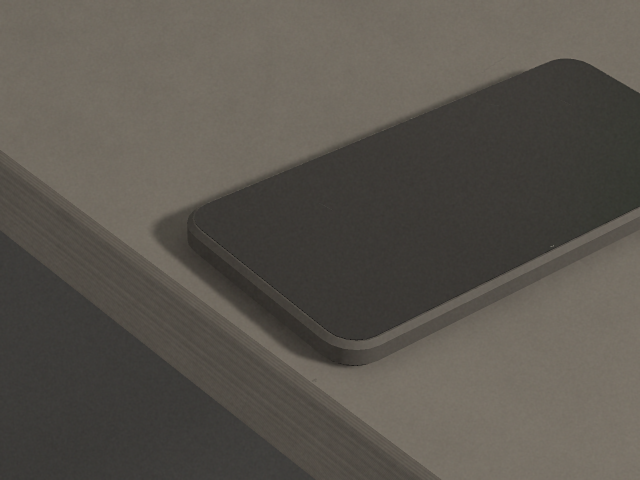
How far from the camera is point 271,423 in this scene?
1.575 ft

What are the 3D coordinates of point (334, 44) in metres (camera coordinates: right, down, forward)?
(0.005, -0.063, 0.599)

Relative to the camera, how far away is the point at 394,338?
0.47m

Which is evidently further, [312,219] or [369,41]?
[369,41]

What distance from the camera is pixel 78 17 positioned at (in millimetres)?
605

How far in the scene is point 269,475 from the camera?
5.580 feet

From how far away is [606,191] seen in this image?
523mm

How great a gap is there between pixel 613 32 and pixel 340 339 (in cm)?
20.0

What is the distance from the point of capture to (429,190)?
51.9 centimetres

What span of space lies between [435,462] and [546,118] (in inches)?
5.87

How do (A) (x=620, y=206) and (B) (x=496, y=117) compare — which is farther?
(B) (x=496, y=117)

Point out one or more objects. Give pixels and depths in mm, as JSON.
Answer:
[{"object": "phone", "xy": [434, 212], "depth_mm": 510}]

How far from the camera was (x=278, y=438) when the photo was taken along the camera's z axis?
0.48 metres

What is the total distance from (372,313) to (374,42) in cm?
15.3

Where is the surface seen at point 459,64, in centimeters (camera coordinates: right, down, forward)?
(4.5, -5.6, 59.2)

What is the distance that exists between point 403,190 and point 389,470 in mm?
100

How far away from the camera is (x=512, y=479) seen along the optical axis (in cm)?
43.7

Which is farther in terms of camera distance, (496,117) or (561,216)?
(496,117)
